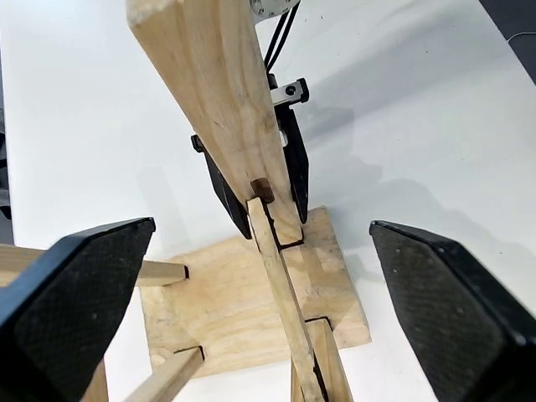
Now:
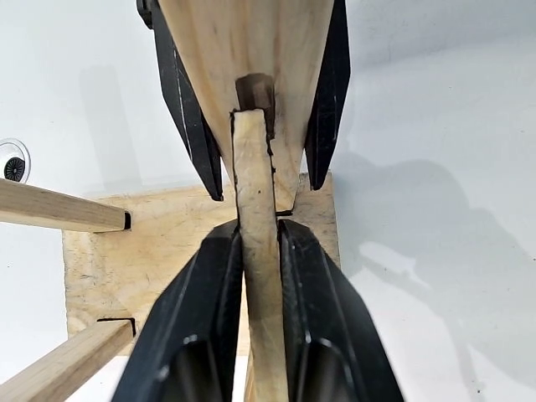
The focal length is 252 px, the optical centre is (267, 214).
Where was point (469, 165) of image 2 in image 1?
[428, 177]
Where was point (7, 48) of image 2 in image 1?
[77, 165]
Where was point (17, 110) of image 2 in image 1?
[93, 208]
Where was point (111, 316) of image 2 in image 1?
[184, 347]
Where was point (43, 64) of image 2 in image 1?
[107, 173]
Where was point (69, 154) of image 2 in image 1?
hidden
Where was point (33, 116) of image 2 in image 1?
[106, 210]
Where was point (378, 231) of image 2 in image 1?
[372, 241]
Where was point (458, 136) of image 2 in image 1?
[413, 158]
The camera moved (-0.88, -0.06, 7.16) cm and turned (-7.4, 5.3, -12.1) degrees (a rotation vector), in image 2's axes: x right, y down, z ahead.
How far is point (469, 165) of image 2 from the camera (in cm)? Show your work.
Match in image 1: (428, 177)
Lens distortion: small
With the camera's turn undone = (428, 177) rotated by (7.4, -5.3, 12.1) degrees = (407, 178)
Shift in x = 407 - 469 = -62 px
Pixels from centre = 407 - 267 = 140 px
Depth = (focal length * move right - pixels from centre * move ahead) / shift = (252 * (-0.88) - 140 * 7.16) / (-62) = (-221.76 - 1002.4) / (-62) = -1224.16 / (-62) = 19.7 cm
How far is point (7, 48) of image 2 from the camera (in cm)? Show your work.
Match in image 1: (77, 165)
Lens distortion: too large to triangulate
Depth by eye: about 25.8 cm
